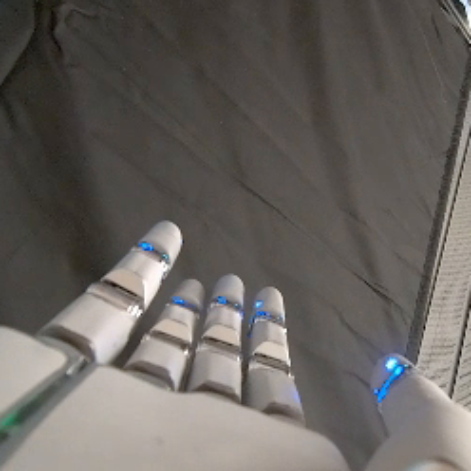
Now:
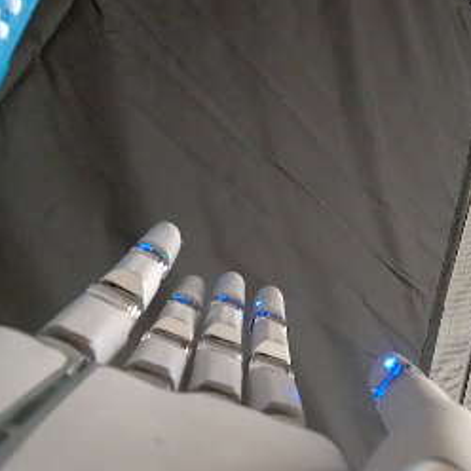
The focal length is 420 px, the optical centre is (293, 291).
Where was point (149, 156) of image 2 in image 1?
[114, 189]
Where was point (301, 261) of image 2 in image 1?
[275, 284]
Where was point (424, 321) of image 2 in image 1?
[404, 336]
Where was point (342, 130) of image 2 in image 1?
[315, 148]
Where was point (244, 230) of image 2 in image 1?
[215, 257]
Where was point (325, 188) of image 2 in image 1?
[299, 209]
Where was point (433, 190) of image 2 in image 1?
[410, 203]
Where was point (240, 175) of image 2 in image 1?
[210, 202]
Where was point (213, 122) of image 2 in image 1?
[181, 150]
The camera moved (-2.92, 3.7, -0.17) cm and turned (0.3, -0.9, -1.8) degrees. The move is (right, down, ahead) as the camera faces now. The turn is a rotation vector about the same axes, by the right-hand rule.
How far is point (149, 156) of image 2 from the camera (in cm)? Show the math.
Match in image 1: (114, 189)
Lens distortion: small, but non-square pixels can throw off triangulation
Depth by eye ≈ 53.9 cm
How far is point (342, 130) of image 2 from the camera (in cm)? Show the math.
Match in image 1: (315, 148)
Lens distortion: small, but non-square pixels can throw off triangulation
Depth by eye ≈ 75.5 cm
